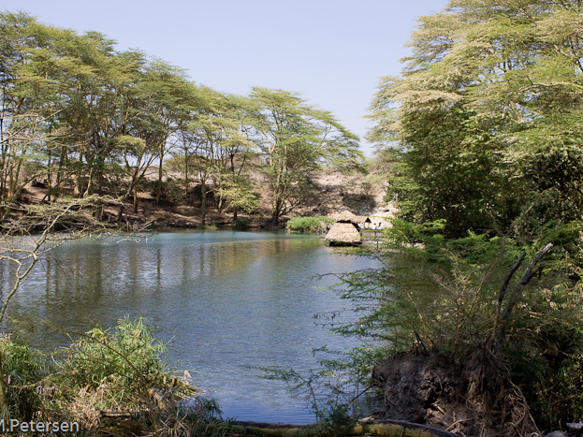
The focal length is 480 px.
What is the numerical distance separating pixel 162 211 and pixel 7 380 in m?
26.2

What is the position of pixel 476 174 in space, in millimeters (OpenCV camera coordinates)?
(4688, -1113, 12263)

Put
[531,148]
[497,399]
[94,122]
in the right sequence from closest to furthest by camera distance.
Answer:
[497,399], [531,148], [94,122]

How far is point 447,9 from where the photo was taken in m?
20.1

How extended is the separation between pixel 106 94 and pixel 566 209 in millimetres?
20193

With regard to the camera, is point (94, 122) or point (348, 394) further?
point (94, 122)

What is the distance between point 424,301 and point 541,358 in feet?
3.15

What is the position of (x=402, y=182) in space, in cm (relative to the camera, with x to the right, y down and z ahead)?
(333, -106, 1450)

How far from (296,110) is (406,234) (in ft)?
82.3

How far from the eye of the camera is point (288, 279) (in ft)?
32.8

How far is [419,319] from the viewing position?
3855mm

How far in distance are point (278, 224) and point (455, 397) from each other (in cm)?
2757

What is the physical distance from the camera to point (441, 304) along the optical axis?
396cm

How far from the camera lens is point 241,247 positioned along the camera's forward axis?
55.5ft

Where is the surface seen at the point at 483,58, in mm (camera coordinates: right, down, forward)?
(4956, -4134, 12521)

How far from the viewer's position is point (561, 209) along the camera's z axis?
7.75 m

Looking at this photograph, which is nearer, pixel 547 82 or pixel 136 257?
pixel 547 82

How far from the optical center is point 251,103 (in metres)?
29.1

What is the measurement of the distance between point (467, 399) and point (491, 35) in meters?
10.0

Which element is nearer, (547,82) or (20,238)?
(20,238)

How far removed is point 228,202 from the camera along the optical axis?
2993cm

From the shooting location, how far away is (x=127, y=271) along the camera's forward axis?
34.9ft

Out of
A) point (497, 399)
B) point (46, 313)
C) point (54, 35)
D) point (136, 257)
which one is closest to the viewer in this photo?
point (497, 399)
